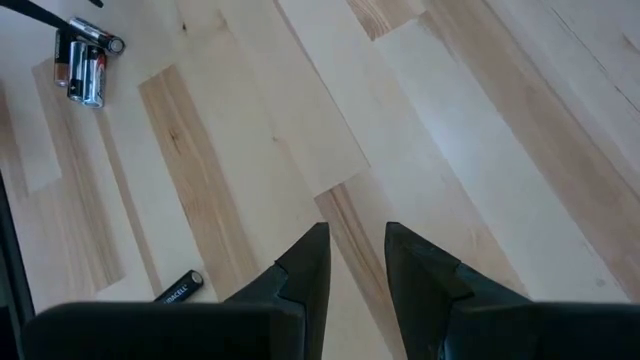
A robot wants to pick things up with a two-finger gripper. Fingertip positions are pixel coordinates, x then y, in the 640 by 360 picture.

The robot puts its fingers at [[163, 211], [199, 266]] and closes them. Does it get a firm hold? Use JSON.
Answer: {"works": false, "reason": "finger_hits_object"}

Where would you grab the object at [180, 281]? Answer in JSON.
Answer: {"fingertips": [[173, 268], [199, 310]]}

